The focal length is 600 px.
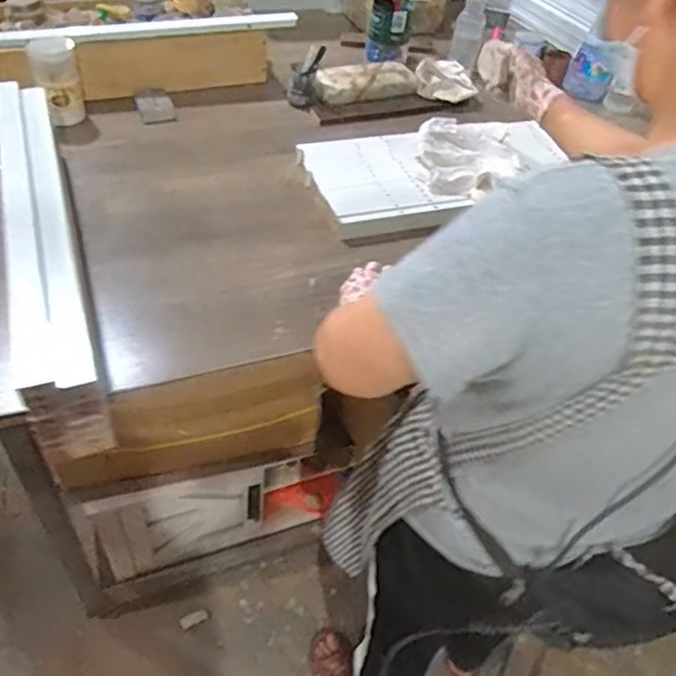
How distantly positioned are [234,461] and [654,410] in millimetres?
870

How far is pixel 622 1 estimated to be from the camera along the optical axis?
1.452 ft

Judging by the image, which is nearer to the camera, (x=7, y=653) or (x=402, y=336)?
(x=402, y=336)

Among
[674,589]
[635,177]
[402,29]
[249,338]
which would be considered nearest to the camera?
[635,177]

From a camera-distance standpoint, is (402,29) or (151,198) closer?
(151,198)

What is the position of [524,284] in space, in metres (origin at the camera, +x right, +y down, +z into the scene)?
(0.126, -0.037, 0.417)

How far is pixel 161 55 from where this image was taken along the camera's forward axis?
1.15 metres

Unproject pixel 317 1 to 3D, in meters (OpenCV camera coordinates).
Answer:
(-0.057, -0.946, 1.621)

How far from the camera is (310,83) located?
48.94 inches

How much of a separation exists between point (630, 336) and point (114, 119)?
1.03 meters

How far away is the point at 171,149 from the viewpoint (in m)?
1.10

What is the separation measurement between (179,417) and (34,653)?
2.428 ft

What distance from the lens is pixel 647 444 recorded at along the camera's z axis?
0.51 metres

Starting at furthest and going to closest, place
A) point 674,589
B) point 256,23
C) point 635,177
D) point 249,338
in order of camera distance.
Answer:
1. point 256,23
2. point 249,338
3. point 674,589
4. point 635,177

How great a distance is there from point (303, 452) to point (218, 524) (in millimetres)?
279

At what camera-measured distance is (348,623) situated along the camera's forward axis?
1384mm

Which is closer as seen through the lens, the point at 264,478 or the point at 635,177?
the point at 635,177

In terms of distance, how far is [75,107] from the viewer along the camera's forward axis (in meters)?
1.08

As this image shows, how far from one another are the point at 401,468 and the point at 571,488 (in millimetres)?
210

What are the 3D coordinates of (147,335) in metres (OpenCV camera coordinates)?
(-0.262, -0.004, 0.810)

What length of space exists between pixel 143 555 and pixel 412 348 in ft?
3.51

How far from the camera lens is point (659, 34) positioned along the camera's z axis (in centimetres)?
42.8

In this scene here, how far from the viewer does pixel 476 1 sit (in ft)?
4.52
